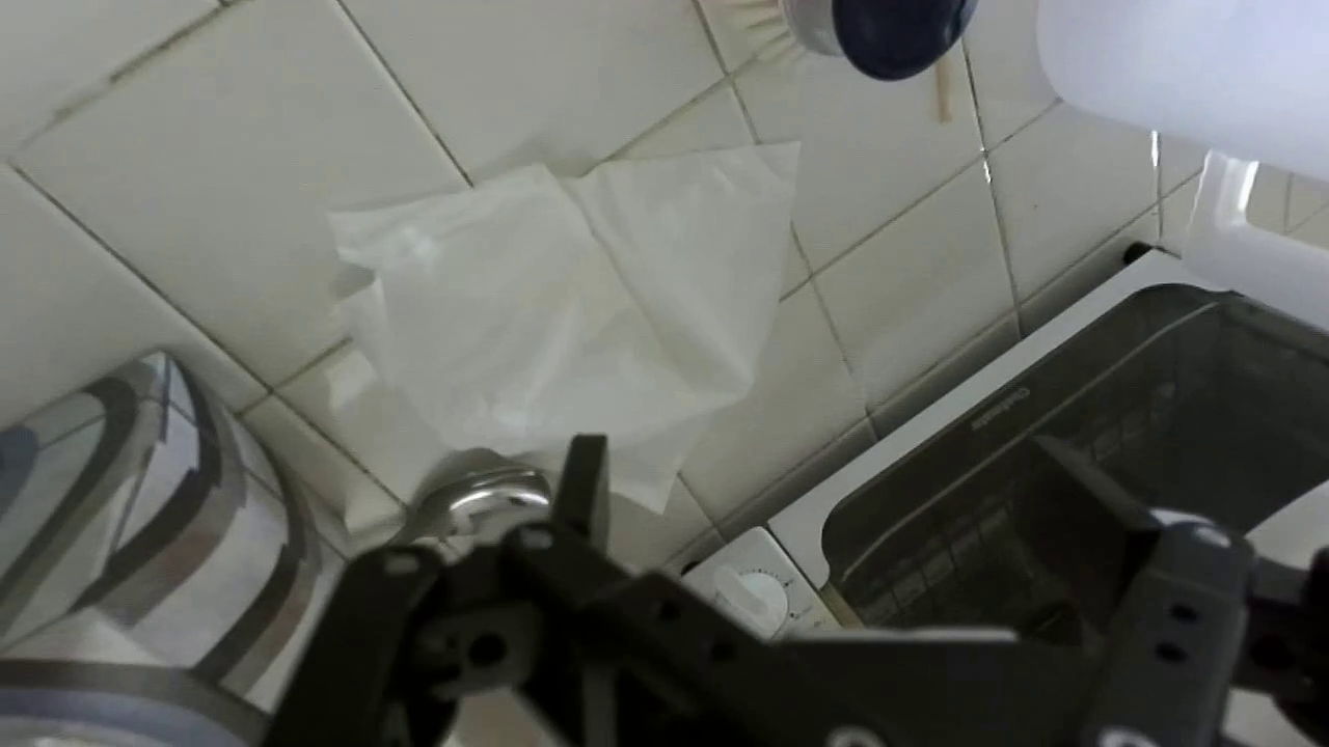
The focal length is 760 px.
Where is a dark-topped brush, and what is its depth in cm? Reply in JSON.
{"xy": [902, 32], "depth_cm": 24.9}
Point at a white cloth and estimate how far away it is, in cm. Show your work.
Location: (561, 312)
Endpoints: (367, 359), (774, 322)
Apparent size = sqrt((774 - 367)^2 + (359 - 322)^2) = 409 px
Actual size: about 18.1 cm
Depth = focal length * actual size / apparent size = 760 * 18.1 / 409 = 33.6 cm
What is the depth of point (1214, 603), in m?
0.093
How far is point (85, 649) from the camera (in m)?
0.179
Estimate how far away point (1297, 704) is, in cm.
11.2
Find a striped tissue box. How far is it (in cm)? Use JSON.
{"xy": [178, 519], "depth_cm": 22.0}
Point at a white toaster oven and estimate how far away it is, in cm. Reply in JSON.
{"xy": [976, 468], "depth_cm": 39.9}
